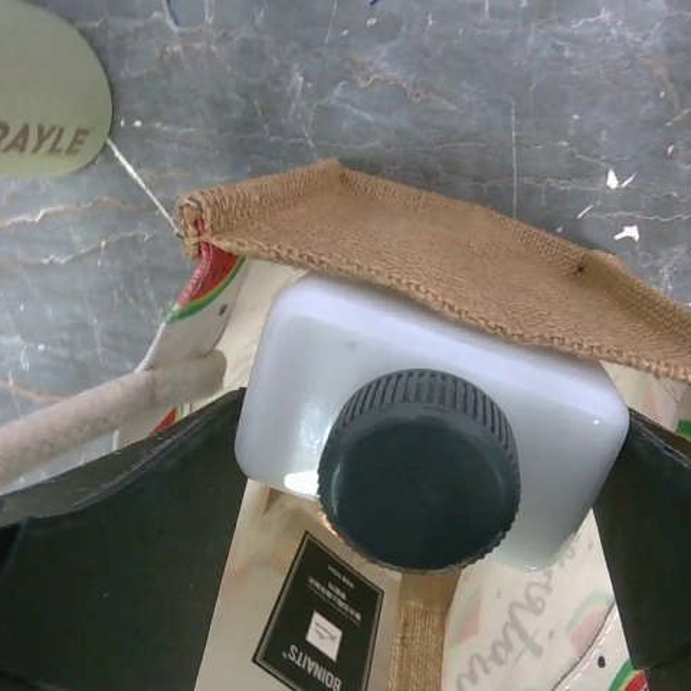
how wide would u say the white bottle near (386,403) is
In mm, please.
47mm.
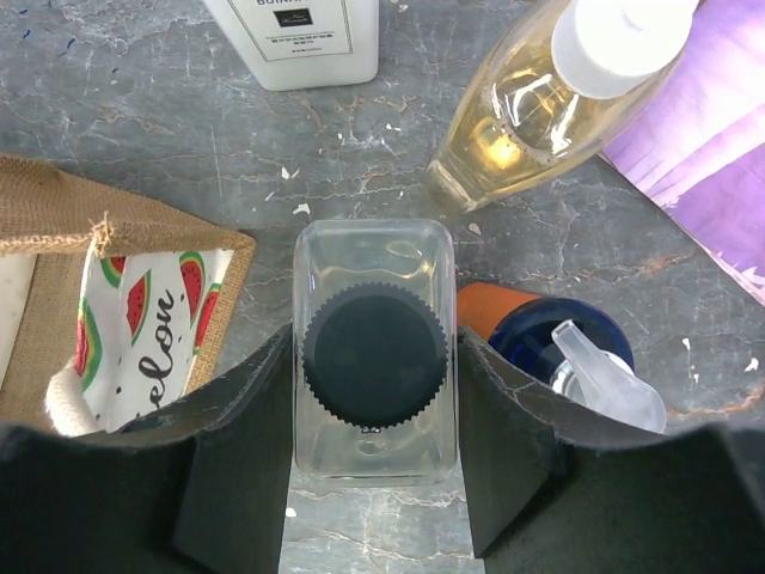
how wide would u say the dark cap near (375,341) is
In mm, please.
37mm.
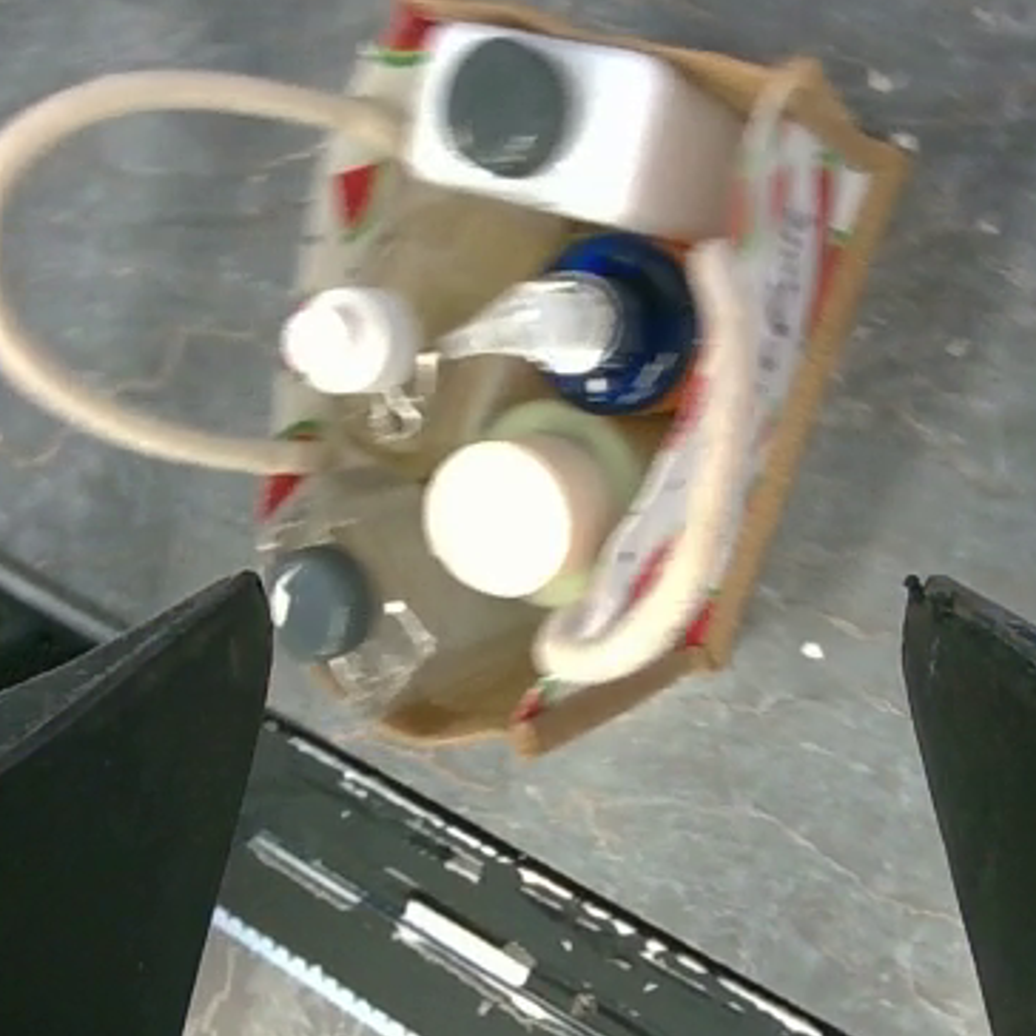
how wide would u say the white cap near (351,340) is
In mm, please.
39mm.
